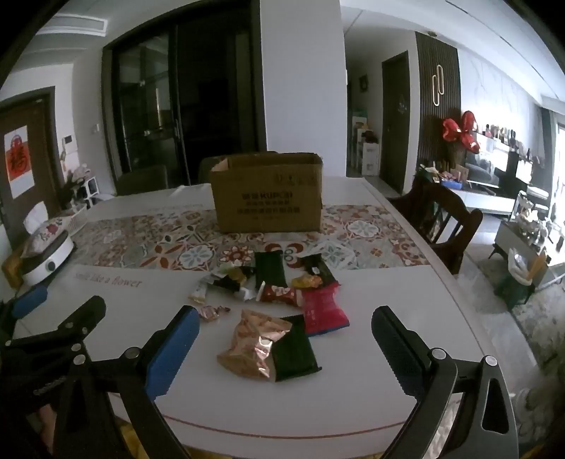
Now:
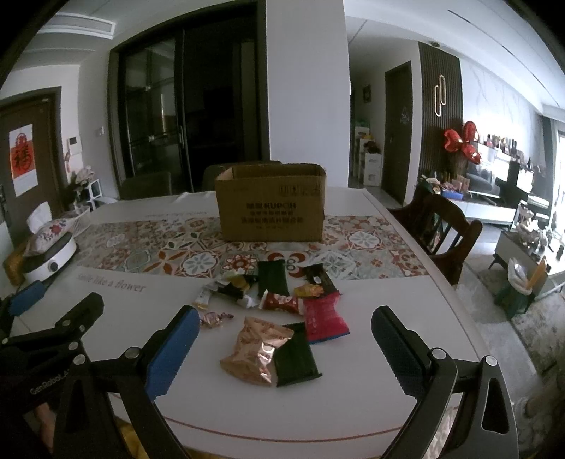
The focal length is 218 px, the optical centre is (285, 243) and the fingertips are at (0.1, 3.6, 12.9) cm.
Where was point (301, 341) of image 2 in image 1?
[299, 334]
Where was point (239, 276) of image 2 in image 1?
[235, 269]
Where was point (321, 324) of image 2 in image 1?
[320, 316]
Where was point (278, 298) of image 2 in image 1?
[275, 290]
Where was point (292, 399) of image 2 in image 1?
[291, 394]
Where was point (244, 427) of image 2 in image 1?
[242, 423]
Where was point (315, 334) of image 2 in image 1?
[314, 326]
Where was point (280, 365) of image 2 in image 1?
[278, 359]
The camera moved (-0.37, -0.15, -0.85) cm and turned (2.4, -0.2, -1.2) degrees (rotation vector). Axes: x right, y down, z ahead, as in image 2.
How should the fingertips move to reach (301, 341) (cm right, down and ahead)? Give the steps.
Same point in image 1: (299, 334)
Lens distortion: small
Corrected for the turn = (299, 334) rotated by (-2.4, 0.2, 1.2) degrees = (298, 345)
Shift in y = 345 - 341 = 4 px, too small to triangulate
Estimated depth ≈ 25.2 cm
Right of the camera ≈ 1.9 cm
Down from the camera ≈ 12.2 cm
From the fingertips = (right, down, depth) - fingertips = (1.9, 12.2, 25.2) - (0.1, 3.6, 12.9) = (1.8, 8.6, 12.3) cm
Would the fingertips close on that exact spot? no
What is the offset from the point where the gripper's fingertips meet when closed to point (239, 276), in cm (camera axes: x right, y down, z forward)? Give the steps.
Same point in image 1: (235, 269)
Lens distortion: small
Corrected for the turn = (235, 269) rotated by (-2.4, 0.2, 1.2) degrees = (235, 277)
Shift in x = 235 - 239 = -4 px, too small to triangulate
Estimated depth ≈ 35.8 cm
Right of the camera ≈ -7.9 cm
Down from the camera ≈ 5.7 cm
From the fingertips = (right, down, depth) - fingertips = (-7.9, 5.7, 35.8) - (0.1, 3.6, 12.9) = (-8.0, 2.1, 22.9) cm
Would the fingertips close on that exact spot? no
